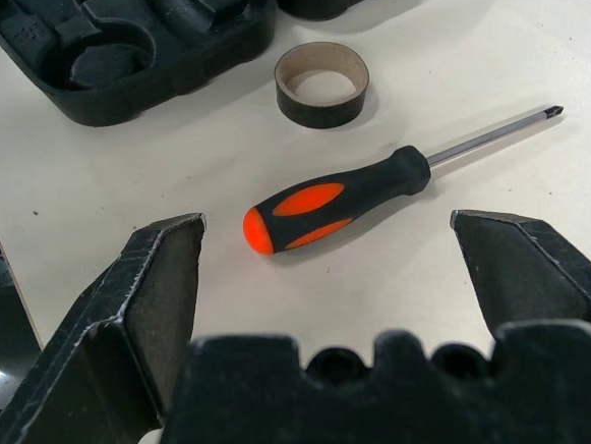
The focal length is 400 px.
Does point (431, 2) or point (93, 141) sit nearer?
point (93, 141)

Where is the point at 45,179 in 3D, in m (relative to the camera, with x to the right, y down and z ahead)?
(-0.124, -0.021, 0.199)

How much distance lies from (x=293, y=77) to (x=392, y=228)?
0.357 ft

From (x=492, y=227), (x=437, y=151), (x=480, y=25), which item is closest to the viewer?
(x=492, y=227)

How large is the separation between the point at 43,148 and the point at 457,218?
205 millimetres

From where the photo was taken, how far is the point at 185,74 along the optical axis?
221 millimetres

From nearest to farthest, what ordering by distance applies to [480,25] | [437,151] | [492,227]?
[492,227] < [437,151] < [480,25]

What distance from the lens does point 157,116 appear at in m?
0.217

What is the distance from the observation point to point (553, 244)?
69mm

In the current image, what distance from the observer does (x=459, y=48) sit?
0.245 m

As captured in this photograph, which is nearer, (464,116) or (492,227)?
(492,227)

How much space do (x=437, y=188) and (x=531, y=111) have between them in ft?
0.270

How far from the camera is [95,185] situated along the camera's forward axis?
0.649 feet

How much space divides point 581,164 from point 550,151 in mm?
16

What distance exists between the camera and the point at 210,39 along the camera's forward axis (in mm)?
221

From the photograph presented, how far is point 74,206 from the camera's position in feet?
0.632

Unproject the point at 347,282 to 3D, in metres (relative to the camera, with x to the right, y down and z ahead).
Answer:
(0.023, 0.026, 0.174)

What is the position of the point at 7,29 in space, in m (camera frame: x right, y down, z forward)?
(-0.164, -0.110, 0.228)

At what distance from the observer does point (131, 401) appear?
0.062 m

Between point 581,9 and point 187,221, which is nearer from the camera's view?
point 187,221

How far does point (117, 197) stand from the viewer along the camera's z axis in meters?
0.195

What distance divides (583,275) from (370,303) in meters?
0.111

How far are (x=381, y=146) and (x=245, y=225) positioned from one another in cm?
8.4
